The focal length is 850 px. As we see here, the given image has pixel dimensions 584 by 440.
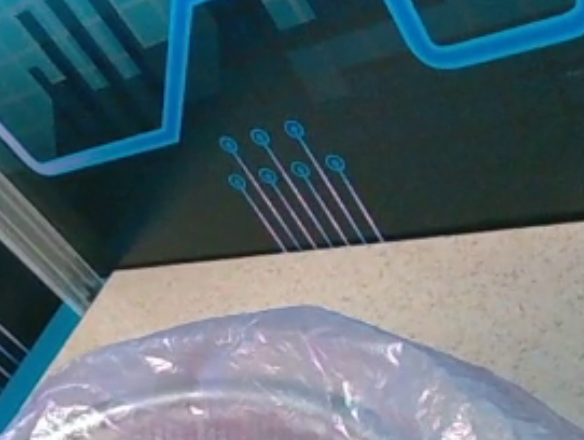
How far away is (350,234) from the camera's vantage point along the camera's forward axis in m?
0.749

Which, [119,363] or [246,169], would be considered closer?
[119,363]

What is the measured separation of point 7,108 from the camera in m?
0.838

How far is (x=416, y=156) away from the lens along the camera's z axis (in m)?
0.655

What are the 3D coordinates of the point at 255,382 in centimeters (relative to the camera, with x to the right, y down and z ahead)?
(-0.9, 4.1, 20.8)

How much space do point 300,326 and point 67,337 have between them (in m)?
0.817

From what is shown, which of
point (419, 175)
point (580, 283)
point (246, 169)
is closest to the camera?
point (580, 283)

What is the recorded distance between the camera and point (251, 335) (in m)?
0.208

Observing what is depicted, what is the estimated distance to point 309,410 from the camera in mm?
196

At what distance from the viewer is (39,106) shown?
0.816m

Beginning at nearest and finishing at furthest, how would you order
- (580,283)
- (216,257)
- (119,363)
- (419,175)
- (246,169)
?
(119,363) → (580,283) → (419,175) → (246,169) → (216,257)

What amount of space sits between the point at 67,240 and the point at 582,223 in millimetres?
584

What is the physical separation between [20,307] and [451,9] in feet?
2.033

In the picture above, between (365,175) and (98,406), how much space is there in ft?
1.551

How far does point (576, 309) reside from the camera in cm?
56.1

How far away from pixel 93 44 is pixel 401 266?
1.029 ft

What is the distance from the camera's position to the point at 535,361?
0.545 metres

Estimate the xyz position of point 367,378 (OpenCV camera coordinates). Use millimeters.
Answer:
(16, 35, 182)

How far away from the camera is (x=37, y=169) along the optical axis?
0.893 metres

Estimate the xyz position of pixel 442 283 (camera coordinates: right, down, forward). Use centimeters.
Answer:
(11.5, 5.0, 65.0)

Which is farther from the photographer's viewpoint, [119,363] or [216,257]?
[216,257]

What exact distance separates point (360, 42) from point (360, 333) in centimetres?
44.2
